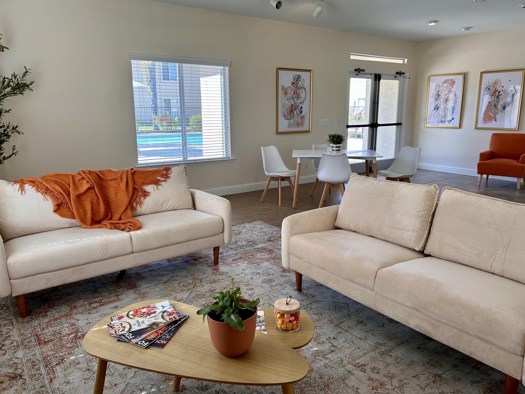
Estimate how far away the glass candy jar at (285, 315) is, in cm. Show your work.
Endpoints: (289, 295), (289, 331)
Actual span ≈ 15.7 cm
Apparent span = 331 - 295 = 36 px
Focal length ≈ 380 px
Distance = focal length × actual span / apparent span = 380 × 15.7 / 36 = 165.7 cm
